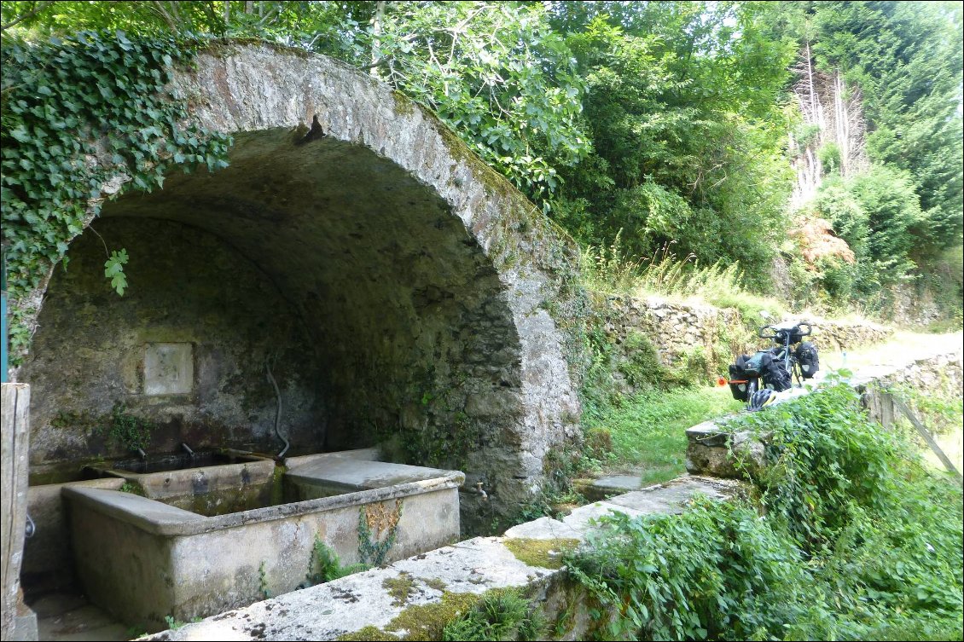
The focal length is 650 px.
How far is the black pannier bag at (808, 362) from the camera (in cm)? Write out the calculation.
Edges: (801, 341), (813, 377)
Physical size ≈ 35.5 cm
Size in pixels = √((813 − 801)² + (377 − 341)²) = 38 px
Depth = focal length × physical size ÷ size in pixels = 650 × 35.5 ÷ 38 = 607.2 cm
